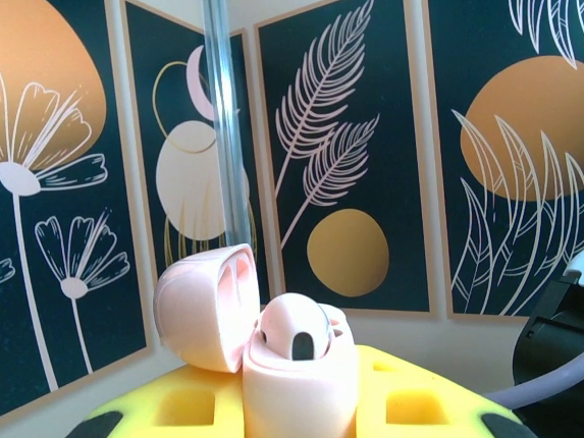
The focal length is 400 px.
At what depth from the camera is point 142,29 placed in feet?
2.431

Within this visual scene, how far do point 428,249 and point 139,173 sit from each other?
541mm

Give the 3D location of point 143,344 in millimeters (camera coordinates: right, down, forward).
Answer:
(-259, 219, 699)

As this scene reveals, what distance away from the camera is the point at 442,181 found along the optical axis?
71.7cm

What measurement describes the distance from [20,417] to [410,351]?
63.4 cm

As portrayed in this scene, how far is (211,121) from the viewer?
895 millimetres

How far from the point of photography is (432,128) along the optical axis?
2.346 ft

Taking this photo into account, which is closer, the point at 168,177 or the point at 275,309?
the point at 275,309

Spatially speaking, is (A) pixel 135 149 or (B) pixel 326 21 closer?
(A) pixel 135 149

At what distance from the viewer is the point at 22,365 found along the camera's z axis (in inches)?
20.82

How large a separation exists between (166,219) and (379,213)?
407 mm

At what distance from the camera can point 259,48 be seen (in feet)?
2.848

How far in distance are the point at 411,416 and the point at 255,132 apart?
86.0 cm

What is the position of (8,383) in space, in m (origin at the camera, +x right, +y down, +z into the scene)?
(-0.363, 0.211, 0.513)

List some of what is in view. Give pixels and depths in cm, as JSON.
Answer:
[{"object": "case", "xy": [303, 382], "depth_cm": 6.0}]

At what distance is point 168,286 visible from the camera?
74 millimetres

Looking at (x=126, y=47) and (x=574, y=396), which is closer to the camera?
(x=574, y=396)

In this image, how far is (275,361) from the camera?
0.215 ft
